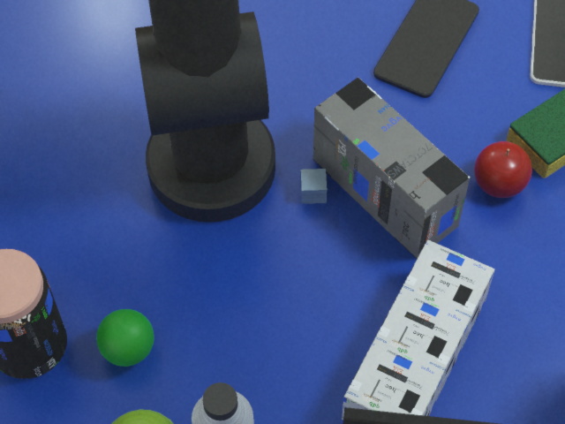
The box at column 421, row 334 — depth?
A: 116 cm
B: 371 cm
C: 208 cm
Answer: A
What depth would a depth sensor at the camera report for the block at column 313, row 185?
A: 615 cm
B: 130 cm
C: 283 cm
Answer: B
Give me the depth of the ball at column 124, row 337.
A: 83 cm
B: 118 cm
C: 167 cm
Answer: B
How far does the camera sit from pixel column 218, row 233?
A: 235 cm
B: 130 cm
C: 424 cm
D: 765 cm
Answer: B
